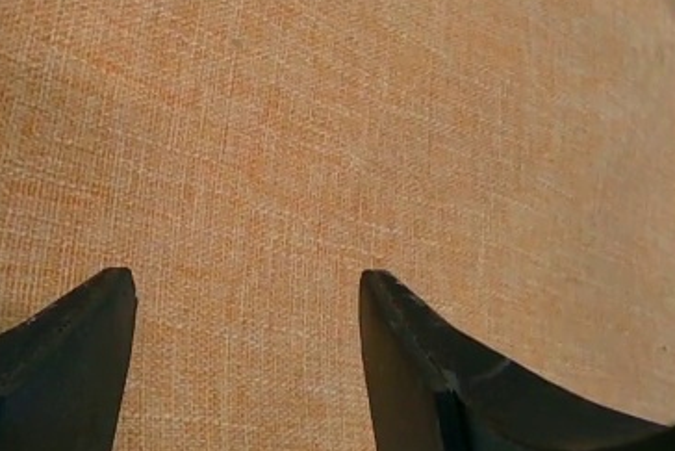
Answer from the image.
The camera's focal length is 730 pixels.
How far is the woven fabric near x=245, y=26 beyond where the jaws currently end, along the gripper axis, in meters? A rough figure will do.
In the pointing direction, the distance still to close between the jaws and the woven fabric near x=245, y=26 is 0.11 meters.

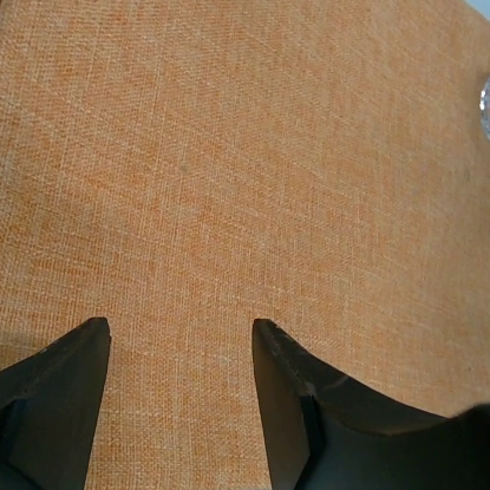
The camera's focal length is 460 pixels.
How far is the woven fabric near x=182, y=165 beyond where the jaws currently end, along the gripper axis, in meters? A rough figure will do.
In the pointing direction, the distance still to close between the jaws and the woven fabric near x=182, y=165 is 0.10 meters.

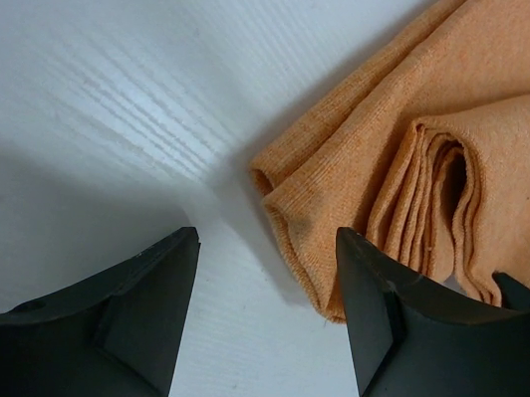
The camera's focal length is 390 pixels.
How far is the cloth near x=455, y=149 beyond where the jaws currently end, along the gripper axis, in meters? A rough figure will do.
In the pointing direction, the distance still to close between the jaws and the cloth near x=455, y=149 is 0.08 meters.

